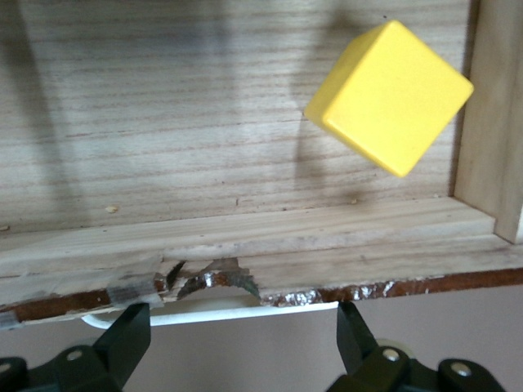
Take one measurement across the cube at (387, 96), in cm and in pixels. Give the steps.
Real size ≈ 5.1 cm
Edges: (349, 145), (428, 47)
Size in pixels = √((428 - 349)² + (145 - 47)²) = 126 px
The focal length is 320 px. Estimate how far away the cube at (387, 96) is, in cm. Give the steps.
Depth = focal length × real size / size in pixels = 320 × 5.1 / 126 = 13.0 cm
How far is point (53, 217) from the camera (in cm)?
19.1
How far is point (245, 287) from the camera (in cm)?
15.1
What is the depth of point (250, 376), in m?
0.369
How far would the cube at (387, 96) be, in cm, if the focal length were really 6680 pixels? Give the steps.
Depth = focal length × real size / size in pixels = 6680 × 5.1 / 126 = 270.4 cm
